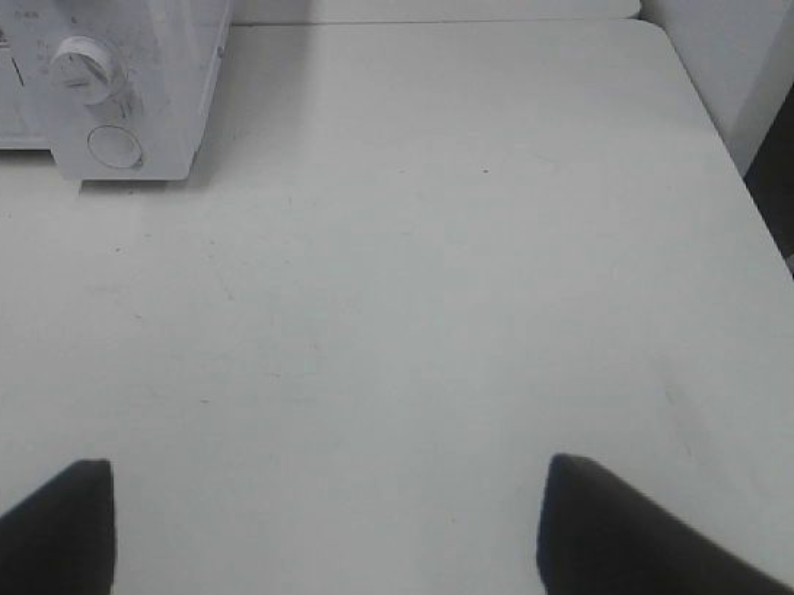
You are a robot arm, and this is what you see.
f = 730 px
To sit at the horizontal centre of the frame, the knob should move right.
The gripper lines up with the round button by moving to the left.
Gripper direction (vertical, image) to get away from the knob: down.
